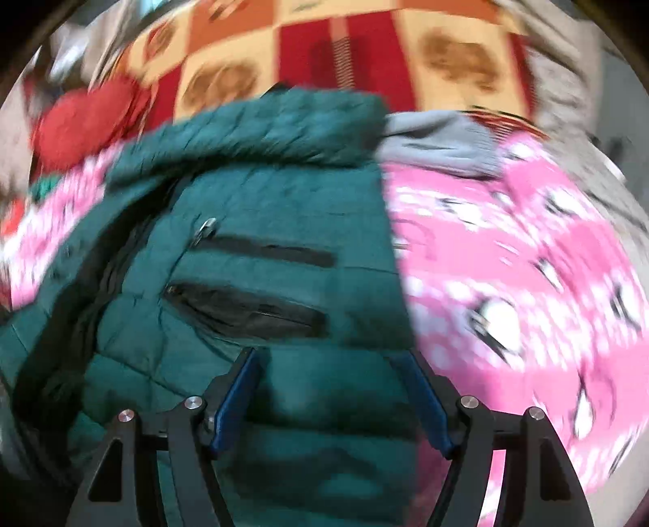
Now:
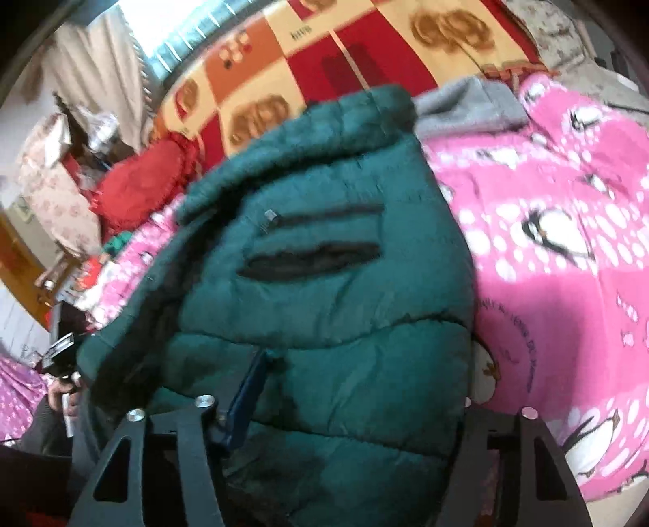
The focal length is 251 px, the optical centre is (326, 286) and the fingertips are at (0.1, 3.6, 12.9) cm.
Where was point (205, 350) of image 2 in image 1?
[131, 387]
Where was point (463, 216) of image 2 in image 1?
[410, 283]
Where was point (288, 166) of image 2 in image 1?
[235, 157]
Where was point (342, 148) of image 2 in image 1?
[299, 155]
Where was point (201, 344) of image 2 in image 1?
[125, 378]
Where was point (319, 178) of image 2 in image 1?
[267, 188]
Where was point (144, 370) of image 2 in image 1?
[62, 388]
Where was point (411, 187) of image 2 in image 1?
[364, 235]
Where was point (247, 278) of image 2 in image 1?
[174, 309]
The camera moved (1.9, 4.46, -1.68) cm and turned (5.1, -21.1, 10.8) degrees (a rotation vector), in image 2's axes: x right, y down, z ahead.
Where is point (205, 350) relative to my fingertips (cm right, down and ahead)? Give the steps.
In image 1: (131, 387)
Lens distortion: too large to triangulate
Estimated depth ≈ 14.9 cm
Right of the camera ≈ -8.0 cm
Down from the camera ≈ 4.2 cm
From the fingertips = (right, down, depth) − fingertips = (-8.0, 4.2, 14.9) − (0.1, 3.6, 12.9) = (-8.1, 0.6, 2.0) cm
Between the fingers? no
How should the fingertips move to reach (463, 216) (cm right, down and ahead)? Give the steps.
In image 1: (410, 283)
Lens distortion: too large to triangulate
Estimated depth ≈ 15.4 cm
Right of the camera ≈ 9.7 cm
Down from the camera ≈ -5.0 cm
From the fingertips = (right, down, depth) − fingertips = (9.7, -5.0, 15.4) − (0.1, 3.6, 12.9) = (9.6, -8.6, 2.5) cm
Between the fingers? no
